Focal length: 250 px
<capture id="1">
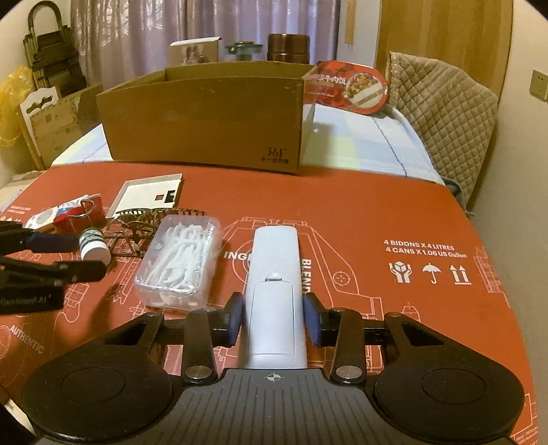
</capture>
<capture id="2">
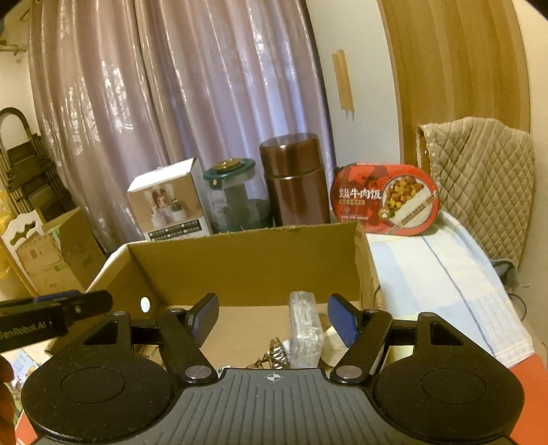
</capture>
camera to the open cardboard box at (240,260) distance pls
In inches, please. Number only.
12.8
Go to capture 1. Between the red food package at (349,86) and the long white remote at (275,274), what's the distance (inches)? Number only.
23.1
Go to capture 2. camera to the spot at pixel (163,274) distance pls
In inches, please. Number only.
14.3
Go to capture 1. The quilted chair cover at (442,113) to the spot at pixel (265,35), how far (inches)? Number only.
43.2
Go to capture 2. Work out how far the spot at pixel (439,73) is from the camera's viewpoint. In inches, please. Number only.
15.2
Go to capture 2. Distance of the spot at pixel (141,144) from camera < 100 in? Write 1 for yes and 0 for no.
1
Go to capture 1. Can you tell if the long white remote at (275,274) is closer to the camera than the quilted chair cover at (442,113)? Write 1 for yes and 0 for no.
1
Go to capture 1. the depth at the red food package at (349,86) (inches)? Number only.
21.2
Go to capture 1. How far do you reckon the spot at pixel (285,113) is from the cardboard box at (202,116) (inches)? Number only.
4.3
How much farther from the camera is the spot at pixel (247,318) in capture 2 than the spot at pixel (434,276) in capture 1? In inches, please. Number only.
5.5
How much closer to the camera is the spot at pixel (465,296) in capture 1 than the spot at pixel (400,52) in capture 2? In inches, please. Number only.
7.2
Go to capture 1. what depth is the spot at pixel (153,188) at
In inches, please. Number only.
12.4
